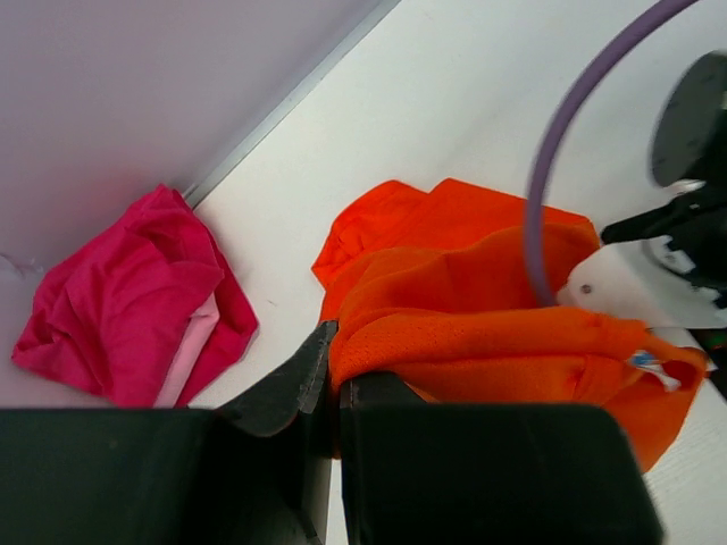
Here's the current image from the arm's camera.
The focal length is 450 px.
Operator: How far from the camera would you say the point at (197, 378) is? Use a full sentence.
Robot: The point at (197, 378) has a depth from the camera of 22.8 in.
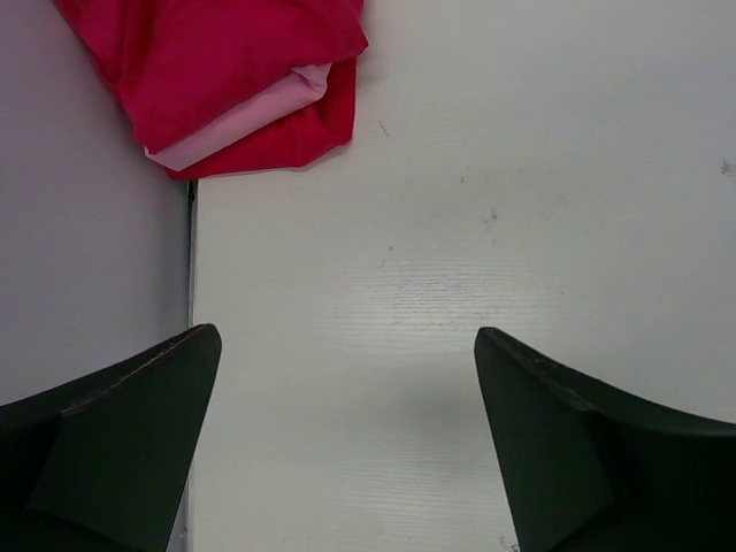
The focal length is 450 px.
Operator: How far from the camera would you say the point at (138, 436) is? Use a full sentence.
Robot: The point at (138, 436) has a depth from the camera of 3.8 in.
